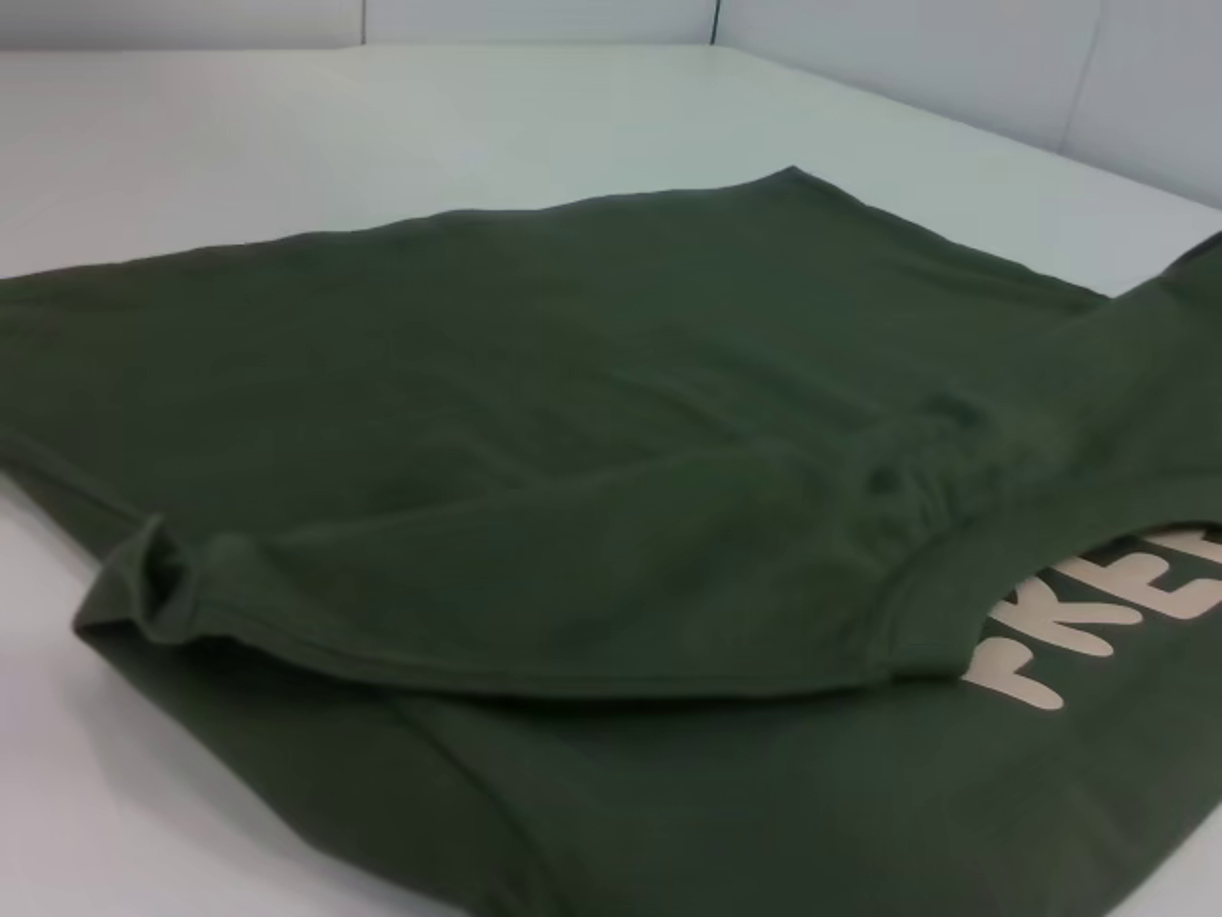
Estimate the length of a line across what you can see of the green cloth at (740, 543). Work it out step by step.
Physical size ≈ 29.8 cm
Opposite edges: (84, 543), (1100, 543)
Size in the image = 1100 − 84 = 1016 px
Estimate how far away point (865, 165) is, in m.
0.798
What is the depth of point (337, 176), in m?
0.620
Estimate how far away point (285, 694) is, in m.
0.261
